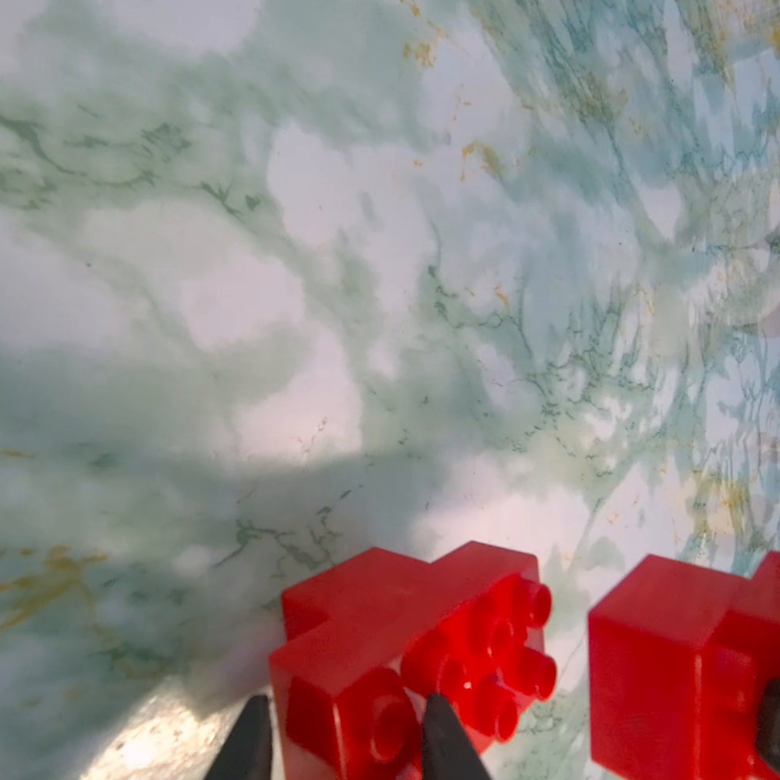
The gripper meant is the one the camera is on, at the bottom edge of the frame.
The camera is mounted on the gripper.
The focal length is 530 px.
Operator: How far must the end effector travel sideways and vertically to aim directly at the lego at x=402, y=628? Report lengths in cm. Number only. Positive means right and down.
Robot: 1.3, -1.0
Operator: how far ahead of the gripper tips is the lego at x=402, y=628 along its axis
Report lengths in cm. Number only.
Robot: 1.2
